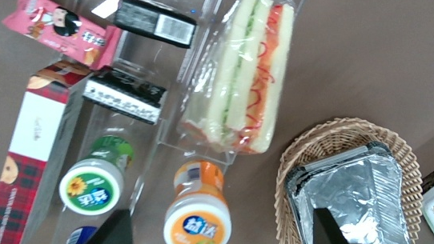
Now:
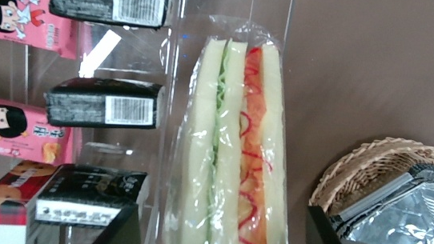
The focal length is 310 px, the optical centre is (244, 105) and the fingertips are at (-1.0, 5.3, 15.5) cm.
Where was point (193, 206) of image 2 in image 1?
[222, 85]
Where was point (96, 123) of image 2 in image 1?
[147, 33]
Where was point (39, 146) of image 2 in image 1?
[83, 48]
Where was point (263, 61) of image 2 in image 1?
[283, 14]
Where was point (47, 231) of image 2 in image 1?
[72, 120]
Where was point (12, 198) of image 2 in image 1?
[59, 80]
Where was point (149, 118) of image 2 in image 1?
[187, 39]
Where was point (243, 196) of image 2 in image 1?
[253, 91]
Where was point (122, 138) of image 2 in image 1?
[145, 64]
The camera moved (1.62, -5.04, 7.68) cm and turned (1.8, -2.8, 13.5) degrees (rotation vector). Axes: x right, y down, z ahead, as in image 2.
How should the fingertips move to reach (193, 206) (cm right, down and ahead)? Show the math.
In image 1: (222, 85)
Lens distortion: small
Without the rotation = (222, 85) rotated by (-1.8, 2.8, -13.5) degrees = (234, 99)
Parallax in y = 99 - 206 = -107 px
Pixels from centre = 99 - 105 = -6 px
Depth = (focal length * move down - pixels from centre * move ahead) / parallax = (310 * (-5.04) - (-6) * 7.68) / (-107) = (-1562.4 - (-46.08)) / (-107) = -1516.32 / (-107) = 14.2 cm
Right of the camera = (x - centre x) * depth / focal length = (193 - 244) * 14.2 / 310 = -2.3 cm
Down from the camera = (y - centre y) * depth / focal length = (206 - 105) * 14.2 / 310 = 4.6 cm
Offset = (right, down, depth) - fingertips = (-2.3, 4.6, 14.2) - (-1.0, 5.3, 15.5) = (-1.3, -0.7, -1.3) cm
Between the fingers? yes
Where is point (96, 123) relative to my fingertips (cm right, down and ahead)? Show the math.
In image 1: (147, 33)
Lens distortion: small
Without the rotation = (147, 33) rotated by (-1.8, 2.8, -13.5) degrees = (151, 66)
Parallax in y = 66 - 123 = -57 px
Pixels from centre = 66 - 105 = -39 px
Depth = (focal length * move down - pixels from centre * move ahead) / parallax = (310 * (-5.04) - (-39) * 7.68) / (-57) = (-1562.4 - (-299.52)) / (-57) = -1262.88 / (-57) = 22.2 cm
Right of the camera ≈ -10.7 cm
Down from the camera ≈ 1.3 cm
Offset = (right, down, depth) - fingertips = (-10.7, 1.3, 22.2) - (-1.0, 5.3, 15.5) = (-9.7, -4.0, 6.7) cm
Between the fingers? no
